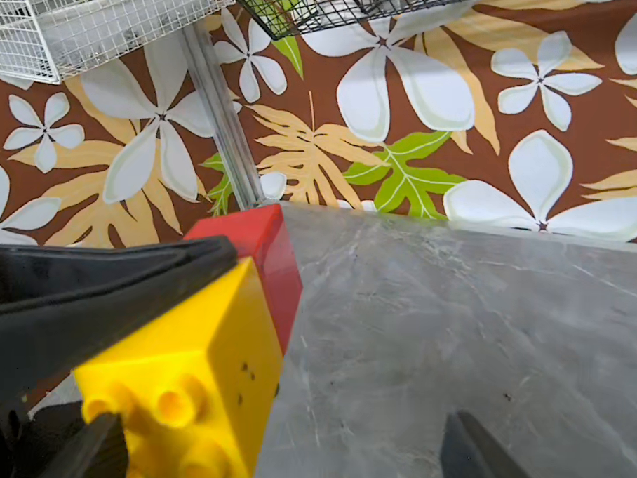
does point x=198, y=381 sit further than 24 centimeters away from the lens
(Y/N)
N
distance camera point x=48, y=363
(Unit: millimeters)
97 millimeters
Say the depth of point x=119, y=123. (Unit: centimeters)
65 centimeters
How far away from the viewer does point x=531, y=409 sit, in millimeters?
398 millimeters
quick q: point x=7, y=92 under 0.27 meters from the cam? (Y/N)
N
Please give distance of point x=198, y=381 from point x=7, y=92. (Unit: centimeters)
59 centimeters
